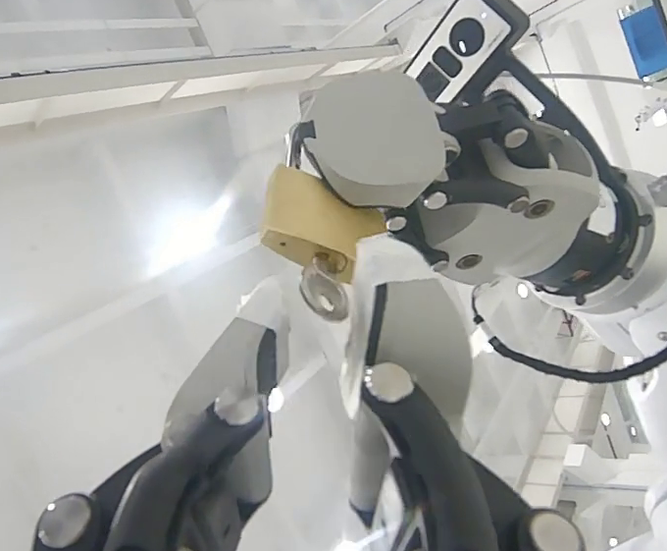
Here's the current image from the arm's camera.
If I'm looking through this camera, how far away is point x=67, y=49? 2.92 m
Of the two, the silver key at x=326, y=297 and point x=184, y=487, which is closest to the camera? Point x=184, y=487
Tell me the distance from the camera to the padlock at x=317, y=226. 0.15 m
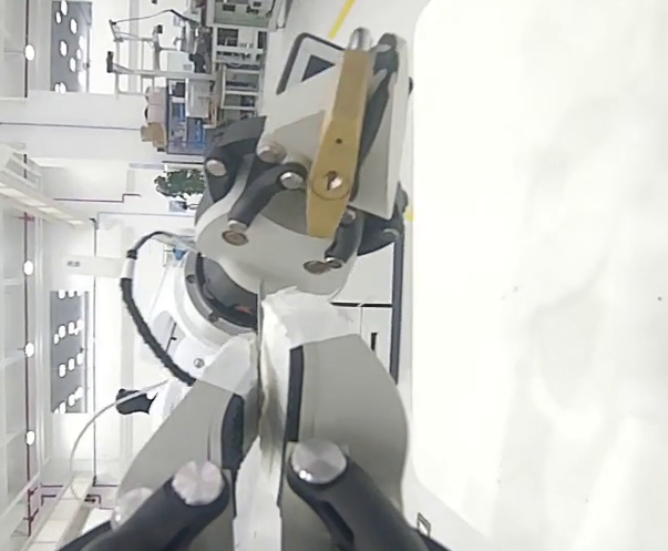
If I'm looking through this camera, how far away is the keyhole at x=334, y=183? 0.16 m
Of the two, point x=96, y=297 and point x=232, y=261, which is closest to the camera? Point x=232, y=261
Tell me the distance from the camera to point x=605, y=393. 0.39 m
